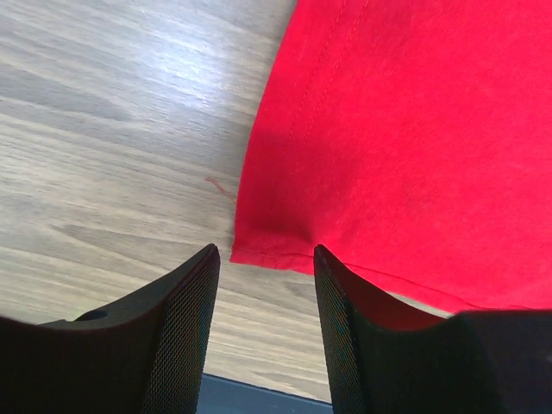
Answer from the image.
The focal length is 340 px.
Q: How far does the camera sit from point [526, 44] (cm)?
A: It's roughly 10.7 centimetres from the lens.
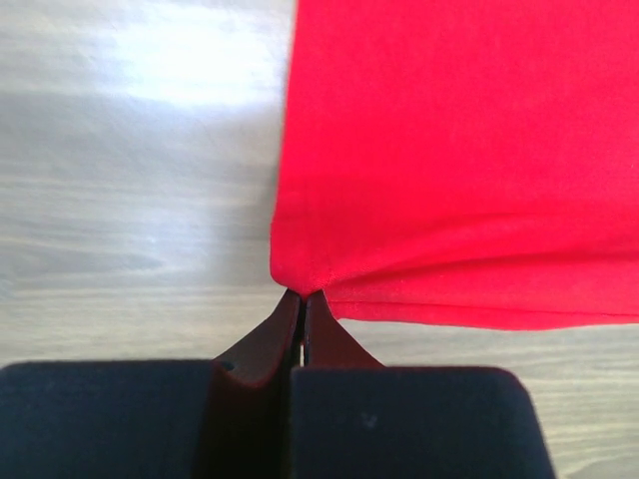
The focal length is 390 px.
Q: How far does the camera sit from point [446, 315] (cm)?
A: It's roughly 23.0 centimetres from the lens.
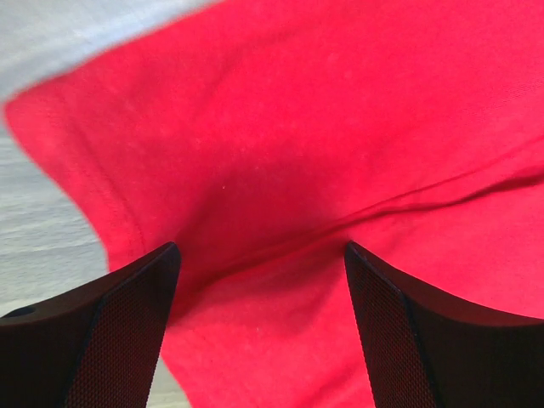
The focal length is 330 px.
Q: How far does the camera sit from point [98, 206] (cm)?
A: It's roughly 14.2 centimetres from the lens.
